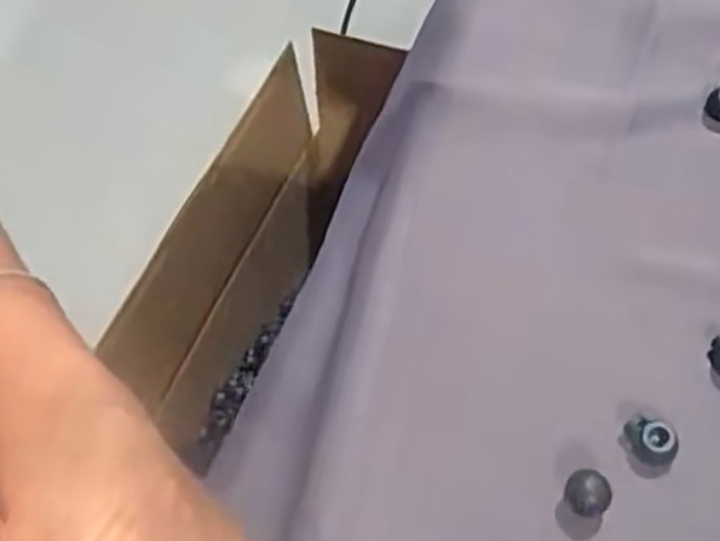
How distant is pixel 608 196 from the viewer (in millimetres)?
360

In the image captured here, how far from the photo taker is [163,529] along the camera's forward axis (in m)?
0.234

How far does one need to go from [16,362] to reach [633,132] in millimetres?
262

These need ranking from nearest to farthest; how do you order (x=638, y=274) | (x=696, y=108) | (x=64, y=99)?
(x=638, y=274) → (x=696, y=108) → (x=64, y=99)

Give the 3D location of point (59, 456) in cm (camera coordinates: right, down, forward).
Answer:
(-8.5, 5.3, 25.6)

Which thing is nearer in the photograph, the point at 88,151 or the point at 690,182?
the point at 690,182

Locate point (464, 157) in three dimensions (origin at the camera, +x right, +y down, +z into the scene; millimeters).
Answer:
(46, -49, 383)

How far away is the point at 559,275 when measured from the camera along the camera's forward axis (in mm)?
355

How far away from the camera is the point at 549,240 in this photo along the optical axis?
35.8cm

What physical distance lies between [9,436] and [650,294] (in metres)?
0.233

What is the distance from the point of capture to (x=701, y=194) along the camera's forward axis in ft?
1.177

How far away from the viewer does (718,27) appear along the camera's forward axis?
15.86 inches

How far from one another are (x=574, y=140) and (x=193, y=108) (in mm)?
924

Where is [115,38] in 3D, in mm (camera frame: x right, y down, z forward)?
(-320, -306, 1200)

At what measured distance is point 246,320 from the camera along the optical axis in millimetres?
864

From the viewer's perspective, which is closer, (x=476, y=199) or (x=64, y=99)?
(x=476, y=199)

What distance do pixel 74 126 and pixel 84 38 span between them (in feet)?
0.387

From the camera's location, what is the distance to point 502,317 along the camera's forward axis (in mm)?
367

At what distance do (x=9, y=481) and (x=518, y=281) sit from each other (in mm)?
204

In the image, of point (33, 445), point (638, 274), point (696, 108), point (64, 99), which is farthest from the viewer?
point (64, 99)

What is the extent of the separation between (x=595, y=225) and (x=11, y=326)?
22.0 centimetres

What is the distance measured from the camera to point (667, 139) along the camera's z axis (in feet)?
1.233

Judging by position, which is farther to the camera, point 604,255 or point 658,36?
point 658,36
